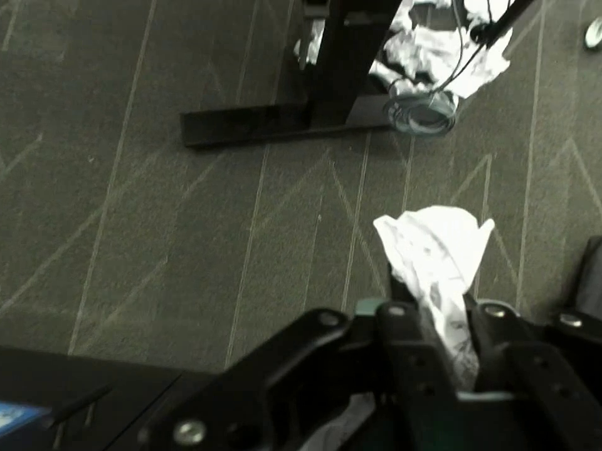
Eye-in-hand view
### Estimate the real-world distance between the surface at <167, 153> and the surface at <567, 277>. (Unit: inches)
A straight line from the surface at <167, 153> to the surface at <567, 277> would be 39.1 inches long.

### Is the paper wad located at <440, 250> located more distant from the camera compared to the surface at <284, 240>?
No

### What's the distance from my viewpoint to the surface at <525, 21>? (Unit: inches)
The z-distance from the camera to the surface at <525, 21> is 46.5 inches.

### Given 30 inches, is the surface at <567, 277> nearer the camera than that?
No

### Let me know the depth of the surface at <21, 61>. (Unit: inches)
The camera sees the surface at <21, 61> at a depth of 41.1 inches.

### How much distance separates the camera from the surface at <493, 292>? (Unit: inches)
The distance from the camera to the surface at <493, 292> is 42.0 inches.

